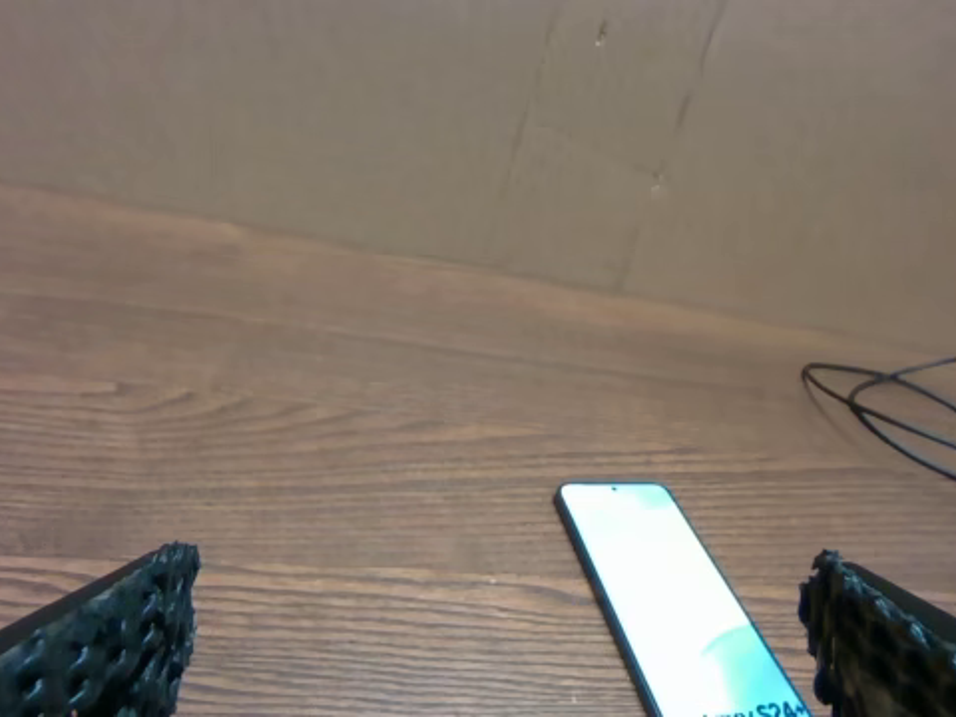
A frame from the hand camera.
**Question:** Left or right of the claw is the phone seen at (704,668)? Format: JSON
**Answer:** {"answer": "right"}

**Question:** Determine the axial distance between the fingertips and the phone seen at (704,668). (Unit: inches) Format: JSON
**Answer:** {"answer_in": 5.0}

